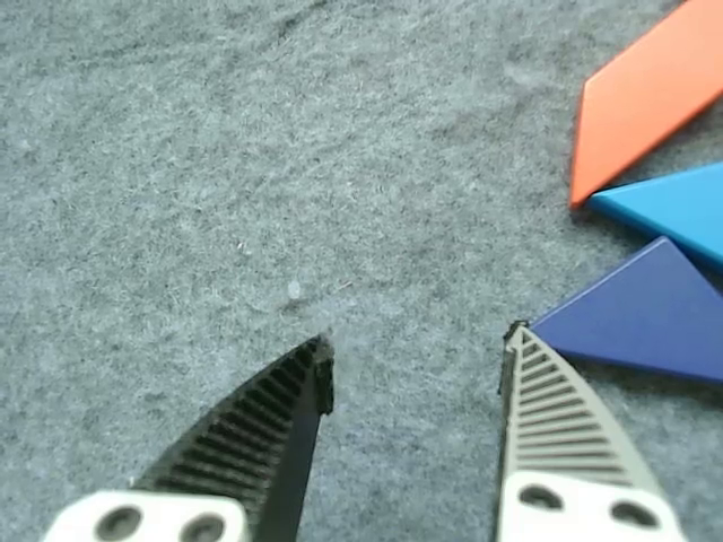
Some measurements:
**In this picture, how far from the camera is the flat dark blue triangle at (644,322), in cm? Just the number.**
12.4

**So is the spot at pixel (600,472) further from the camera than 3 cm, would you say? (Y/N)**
Y

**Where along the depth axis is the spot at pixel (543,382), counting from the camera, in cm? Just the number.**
9.8

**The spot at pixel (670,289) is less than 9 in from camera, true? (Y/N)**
Y

